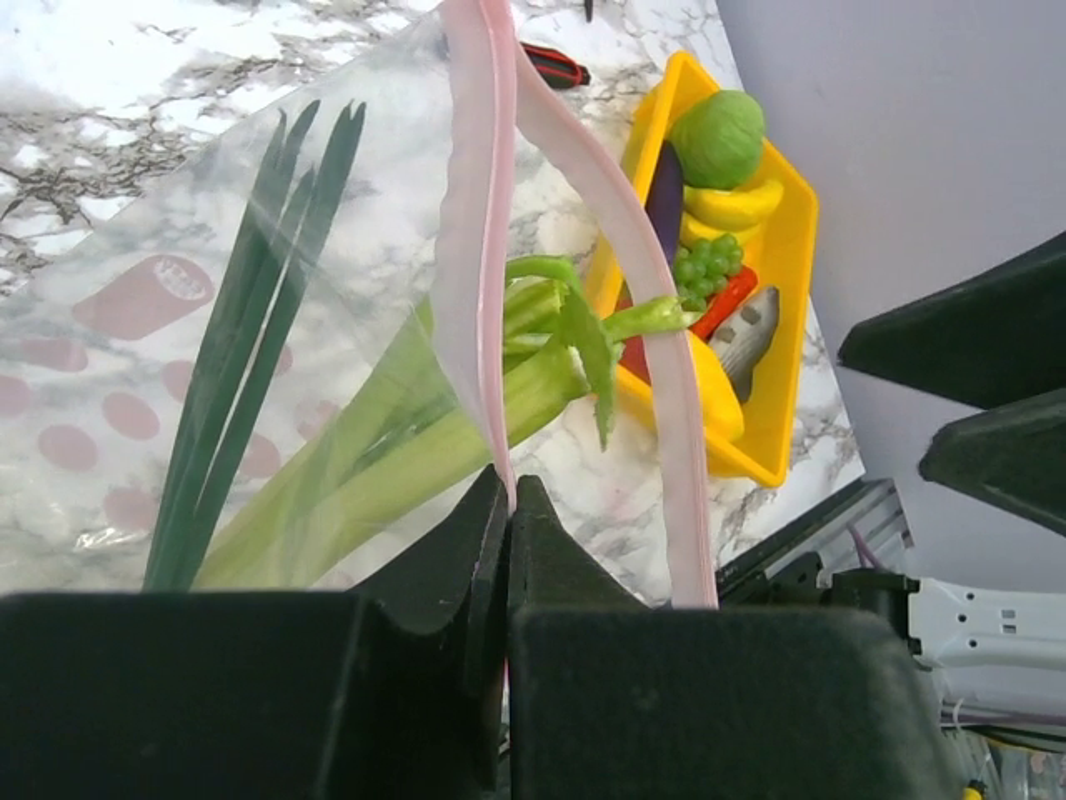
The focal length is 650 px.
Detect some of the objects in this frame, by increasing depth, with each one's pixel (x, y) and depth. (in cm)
1. red black screwdriver: [558, 70], 59.2 cm
2. green toy cabbage: [718, 142], 61.4 cm
3. yellow plastic bin: [753, 439], 63.0 cm
4. gray toy fish: [745, 337], 63.9 cm
5. red toy chili pepper: [725, 302], 64.5 cm
6. yellow toy banana: [692, 230], 64.6 cm
7. yellow toy banana: [740, 209], 64.7 cm

